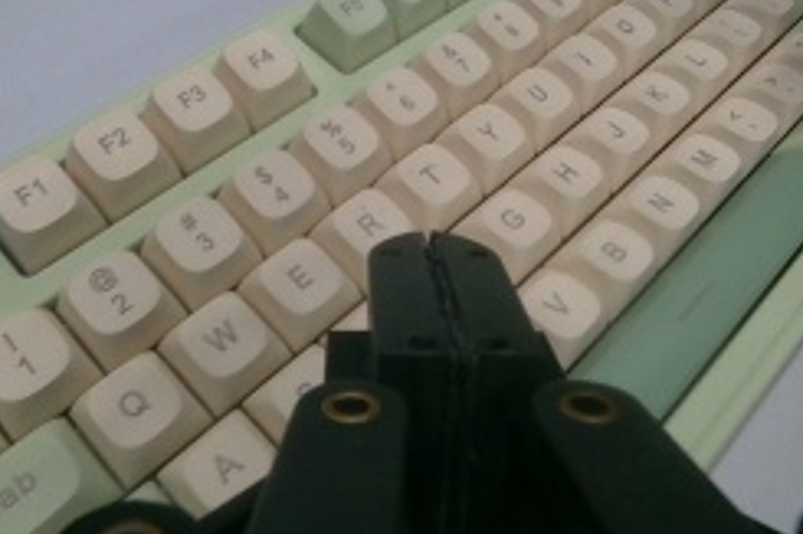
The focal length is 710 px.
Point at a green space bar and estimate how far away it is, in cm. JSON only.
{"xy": [670, 329], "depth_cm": 13.8}
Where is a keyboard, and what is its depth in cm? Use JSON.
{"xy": [594, 86], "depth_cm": 17.4}
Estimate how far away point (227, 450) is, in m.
0.119
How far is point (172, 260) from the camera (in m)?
0.133
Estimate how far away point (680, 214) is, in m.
0.152
